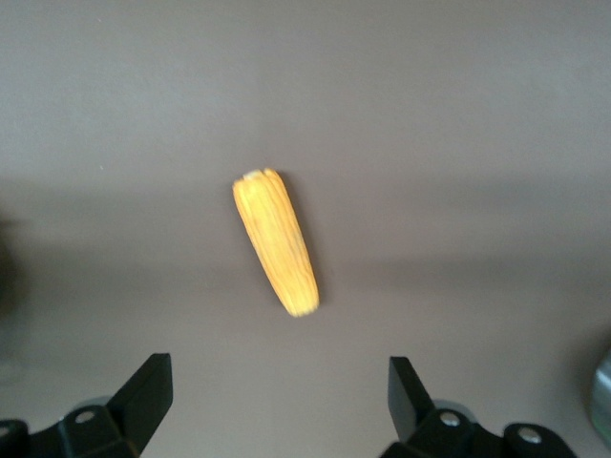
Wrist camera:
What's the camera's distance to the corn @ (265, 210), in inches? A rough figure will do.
Looks like 14 inches.
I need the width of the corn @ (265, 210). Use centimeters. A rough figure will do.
5 centimeters or so.
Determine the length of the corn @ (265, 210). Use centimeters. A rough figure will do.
I'd guess 16 centimeters.
